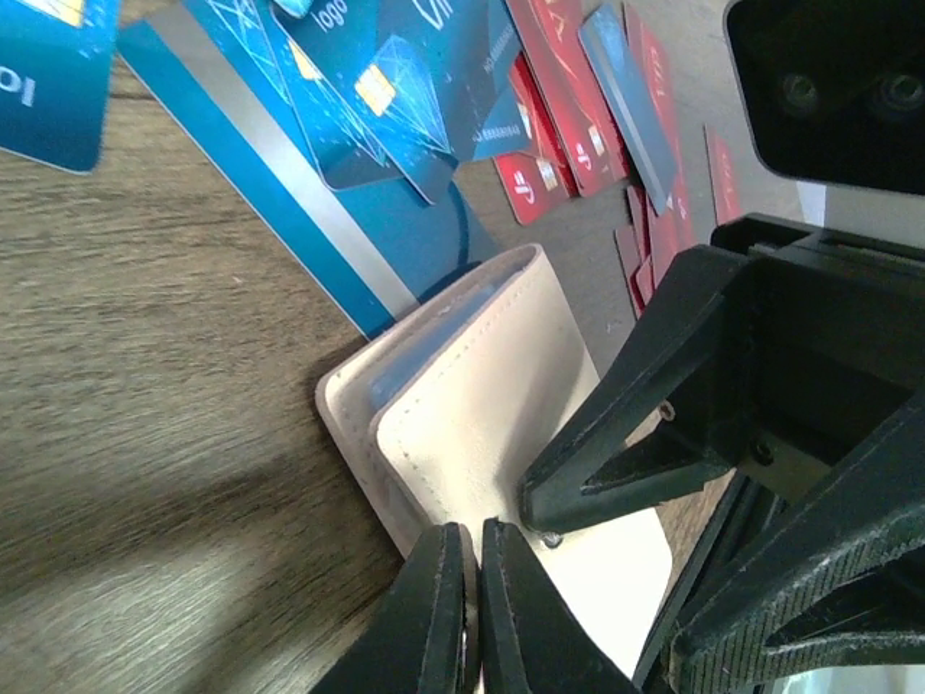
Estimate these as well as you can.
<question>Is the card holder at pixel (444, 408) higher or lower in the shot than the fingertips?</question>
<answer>The card holder at pixel (444, 408) is higher in the shot.</answer>
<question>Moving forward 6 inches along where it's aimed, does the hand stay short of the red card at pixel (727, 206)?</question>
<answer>yes</answer>
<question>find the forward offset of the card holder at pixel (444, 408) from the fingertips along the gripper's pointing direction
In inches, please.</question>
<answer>It's 1.0 inches.</answer>
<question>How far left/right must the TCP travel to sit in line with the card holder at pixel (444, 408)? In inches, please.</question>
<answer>That's 0.2 inches left.</answer>
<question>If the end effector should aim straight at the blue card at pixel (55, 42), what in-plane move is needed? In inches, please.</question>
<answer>2.4 inches left and 3.1 inches up to line up with the blue card at pixel (55, 42).</answer>
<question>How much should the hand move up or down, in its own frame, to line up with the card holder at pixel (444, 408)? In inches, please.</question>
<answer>You need 0.6 inches up.</answer>
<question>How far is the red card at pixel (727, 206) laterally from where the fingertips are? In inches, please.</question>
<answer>It comes to 6.5 inches right.</answer>
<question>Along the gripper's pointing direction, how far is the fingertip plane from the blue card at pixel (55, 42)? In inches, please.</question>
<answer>Still 0.8 inches.</answer>
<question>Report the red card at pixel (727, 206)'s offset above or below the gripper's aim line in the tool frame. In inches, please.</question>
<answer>That's 0.2 inches up, gripper frame.</answer>
